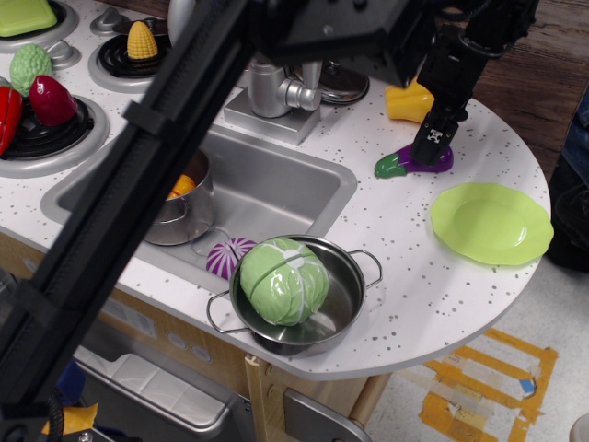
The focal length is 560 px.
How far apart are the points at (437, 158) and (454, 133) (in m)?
0.031
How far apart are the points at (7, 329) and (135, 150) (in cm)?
7.9
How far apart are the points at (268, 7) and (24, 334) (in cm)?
14.7
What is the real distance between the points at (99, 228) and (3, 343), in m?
0.055
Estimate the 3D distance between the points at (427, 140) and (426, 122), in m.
0.023
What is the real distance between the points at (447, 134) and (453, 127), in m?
0.008
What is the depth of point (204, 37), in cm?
20.3
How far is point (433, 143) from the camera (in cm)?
49.8
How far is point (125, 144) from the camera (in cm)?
20.4
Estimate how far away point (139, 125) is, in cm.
20.4
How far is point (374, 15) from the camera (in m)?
0.200
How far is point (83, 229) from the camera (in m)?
0.201
